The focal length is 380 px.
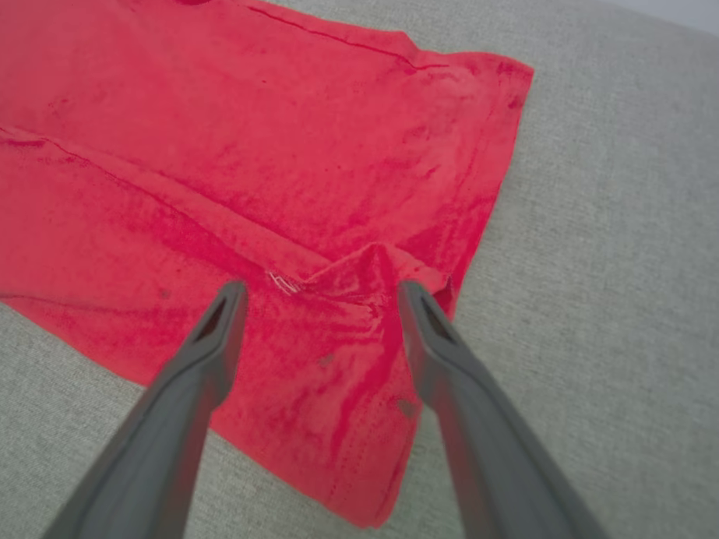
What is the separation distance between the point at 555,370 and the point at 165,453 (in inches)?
6.31

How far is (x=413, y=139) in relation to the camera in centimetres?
20.4

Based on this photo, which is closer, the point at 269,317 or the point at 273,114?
the point at 269,317

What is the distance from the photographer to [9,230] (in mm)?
168

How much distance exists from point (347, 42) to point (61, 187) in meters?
0.181

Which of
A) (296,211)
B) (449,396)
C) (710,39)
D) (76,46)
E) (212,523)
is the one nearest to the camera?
(449,396)

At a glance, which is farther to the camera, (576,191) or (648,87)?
(648,87)

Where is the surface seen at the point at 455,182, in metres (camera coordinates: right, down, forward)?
(0.046, -0.043, 0.192)

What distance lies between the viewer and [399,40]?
0.230 metres

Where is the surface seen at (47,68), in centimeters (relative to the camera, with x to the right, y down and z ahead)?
(-19.1, -12.5, 21.0)

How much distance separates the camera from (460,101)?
0.703 feet

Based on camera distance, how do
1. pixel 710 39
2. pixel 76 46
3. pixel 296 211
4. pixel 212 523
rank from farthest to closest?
pixel 710 39 > pixel 76 46 > pixel 296 211 > pixel 212 523

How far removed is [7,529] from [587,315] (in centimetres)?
26.9

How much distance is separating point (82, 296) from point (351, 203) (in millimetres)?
132

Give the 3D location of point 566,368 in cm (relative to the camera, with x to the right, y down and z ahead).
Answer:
(8.8, 4.2, 17.2)

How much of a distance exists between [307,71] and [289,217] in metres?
0.098

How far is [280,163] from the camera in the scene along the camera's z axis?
19.3 centimetres

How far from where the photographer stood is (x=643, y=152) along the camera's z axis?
218 millimetres

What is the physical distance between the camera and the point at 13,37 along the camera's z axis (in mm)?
219

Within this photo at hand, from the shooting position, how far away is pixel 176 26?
0.230 m

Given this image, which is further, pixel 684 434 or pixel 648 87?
pixel 648 87

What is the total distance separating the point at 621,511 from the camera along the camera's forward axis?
0.156m

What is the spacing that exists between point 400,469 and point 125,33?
29.0cm
